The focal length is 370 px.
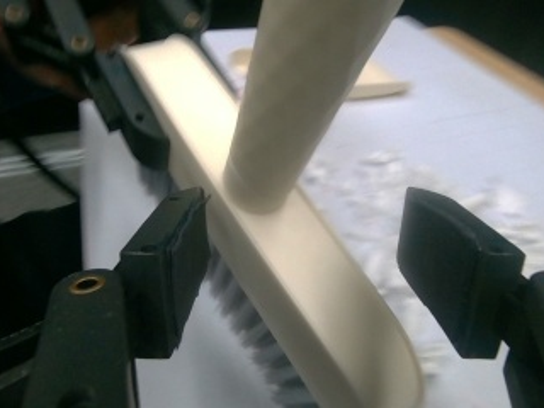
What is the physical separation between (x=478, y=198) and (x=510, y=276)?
10.47 inches

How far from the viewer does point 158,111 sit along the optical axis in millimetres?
140

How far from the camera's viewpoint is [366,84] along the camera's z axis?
0.426 m

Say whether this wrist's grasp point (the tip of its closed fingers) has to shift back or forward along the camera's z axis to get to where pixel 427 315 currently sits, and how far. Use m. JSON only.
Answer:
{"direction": "forward", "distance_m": 0.112}

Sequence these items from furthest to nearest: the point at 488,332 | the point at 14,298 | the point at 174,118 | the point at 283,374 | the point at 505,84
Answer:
the point at 505,84 → the point at 14,298 → the point at 283,374 → the point at 174,118 → the point at 488,332

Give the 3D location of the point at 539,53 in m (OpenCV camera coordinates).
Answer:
(1.035, -0.582, 1.409)

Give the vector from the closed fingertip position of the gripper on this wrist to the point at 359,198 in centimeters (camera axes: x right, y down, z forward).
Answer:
(6.0, -1.1, 18.1)

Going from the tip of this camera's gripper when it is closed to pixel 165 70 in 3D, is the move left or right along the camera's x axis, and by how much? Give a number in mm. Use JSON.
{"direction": "left", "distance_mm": 52}

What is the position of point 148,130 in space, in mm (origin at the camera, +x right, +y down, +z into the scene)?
(-46, -27, 138)

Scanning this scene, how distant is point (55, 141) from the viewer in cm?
143.3

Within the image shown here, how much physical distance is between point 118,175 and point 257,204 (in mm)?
225

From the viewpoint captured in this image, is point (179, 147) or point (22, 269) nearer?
point (179, 147)

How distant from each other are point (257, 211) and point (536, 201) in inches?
11.79

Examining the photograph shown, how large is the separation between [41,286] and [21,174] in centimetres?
122.3

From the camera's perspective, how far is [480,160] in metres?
0.342

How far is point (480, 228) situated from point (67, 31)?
0.154m

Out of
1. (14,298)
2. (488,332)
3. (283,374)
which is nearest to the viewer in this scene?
(488,332)

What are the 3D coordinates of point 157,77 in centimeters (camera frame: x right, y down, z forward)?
(-4.4, -4.9, 14.3)

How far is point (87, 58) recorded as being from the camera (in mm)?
142

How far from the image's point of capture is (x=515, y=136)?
0.376 meters

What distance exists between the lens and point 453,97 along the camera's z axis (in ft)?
1.393

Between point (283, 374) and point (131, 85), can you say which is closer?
point (131, 85)

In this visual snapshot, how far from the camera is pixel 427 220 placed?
0.295 ft

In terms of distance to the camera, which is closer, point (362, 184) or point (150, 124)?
point (150, 124)

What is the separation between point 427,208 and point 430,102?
1.214 feet

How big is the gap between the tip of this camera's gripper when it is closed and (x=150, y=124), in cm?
7.1

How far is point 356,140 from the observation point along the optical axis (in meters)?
0.351
